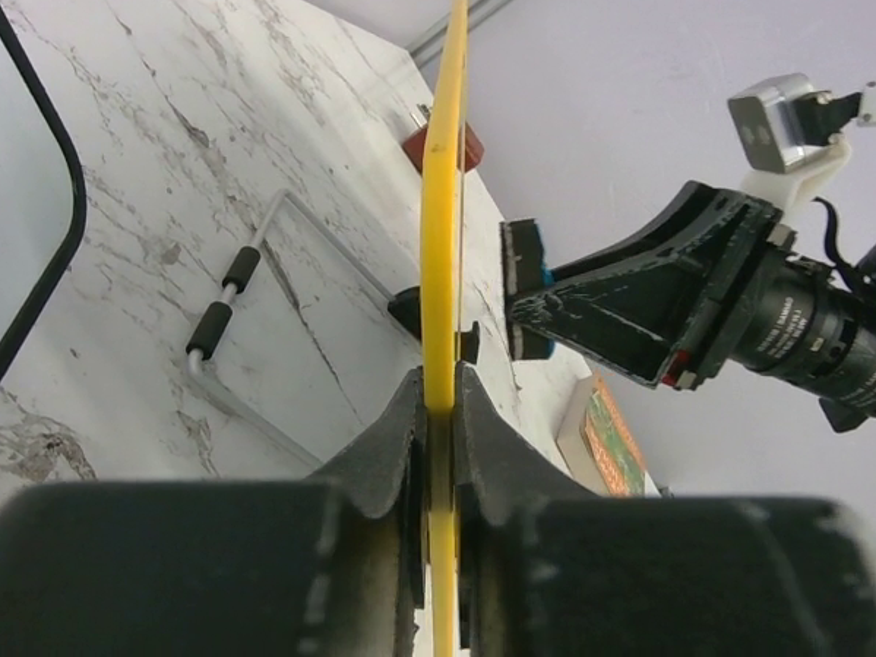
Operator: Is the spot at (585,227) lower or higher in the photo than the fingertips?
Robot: higher
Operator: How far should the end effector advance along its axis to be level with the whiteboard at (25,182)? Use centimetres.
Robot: 8.1 centimetres
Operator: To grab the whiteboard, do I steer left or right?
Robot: left
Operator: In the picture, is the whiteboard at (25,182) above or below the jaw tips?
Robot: above
